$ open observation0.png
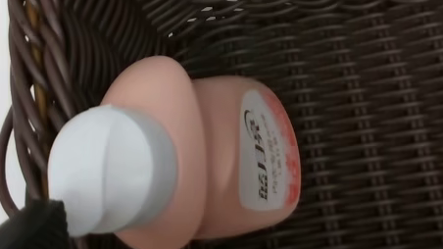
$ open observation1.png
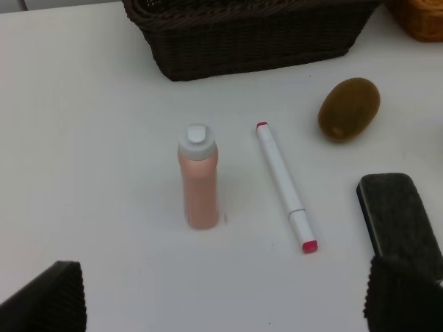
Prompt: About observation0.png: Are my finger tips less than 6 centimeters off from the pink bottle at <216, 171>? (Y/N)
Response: Y

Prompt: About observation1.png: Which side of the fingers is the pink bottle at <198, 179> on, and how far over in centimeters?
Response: The off-center distance of the pink bottle at <198, 179> from the gripper centerline is 1.3 centimeters left.

